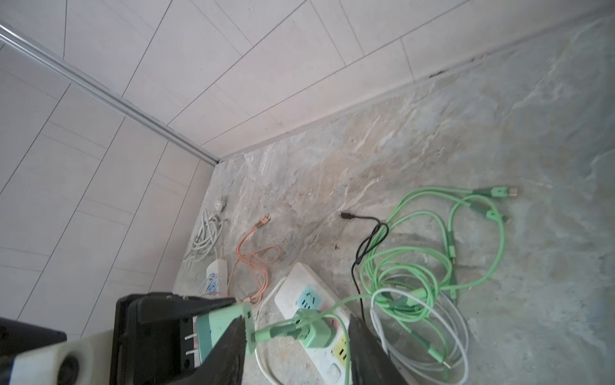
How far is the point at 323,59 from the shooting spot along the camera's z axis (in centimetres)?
41.2

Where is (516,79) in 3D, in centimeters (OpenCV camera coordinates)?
(28.9, -15.7, 28.3)

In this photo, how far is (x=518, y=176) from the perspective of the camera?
24.6 cm

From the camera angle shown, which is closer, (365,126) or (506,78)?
(506,78)

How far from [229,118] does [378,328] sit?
0.620m

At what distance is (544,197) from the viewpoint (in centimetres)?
22.8

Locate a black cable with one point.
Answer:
(367,242)

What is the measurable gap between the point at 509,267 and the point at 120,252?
899 millimetres

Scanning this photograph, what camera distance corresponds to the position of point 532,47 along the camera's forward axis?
11.26 inches

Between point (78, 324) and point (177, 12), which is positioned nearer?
point (177, 12)

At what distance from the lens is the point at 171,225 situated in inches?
30.91

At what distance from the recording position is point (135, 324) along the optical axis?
0.609 ft

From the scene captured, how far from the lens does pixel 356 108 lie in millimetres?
461

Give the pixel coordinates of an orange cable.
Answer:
(256,263)

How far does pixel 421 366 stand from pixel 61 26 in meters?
0.890

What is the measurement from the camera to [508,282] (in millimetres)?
222

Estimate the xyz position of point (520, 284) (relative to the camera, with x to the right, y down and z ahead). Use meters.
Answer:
(0.225, 0.072, 0.216)

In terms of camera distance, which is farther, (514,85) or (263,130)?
(263,130)

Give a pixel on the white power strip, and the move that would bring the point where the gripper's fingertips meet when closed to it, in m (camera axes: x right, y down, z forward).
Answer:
(299, 293), offset (0.006, 0.079, 0.253)

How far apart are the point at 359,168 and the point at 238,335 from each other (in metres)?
0.359
